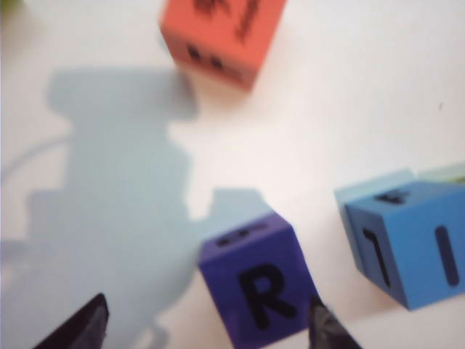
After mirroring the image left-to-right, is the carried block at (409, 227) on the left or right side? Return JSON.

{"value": "left"}

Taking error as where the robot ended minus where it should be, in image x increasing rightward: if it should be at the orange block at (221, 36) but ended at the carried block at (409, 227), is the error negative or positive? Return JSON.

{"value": "positive"}

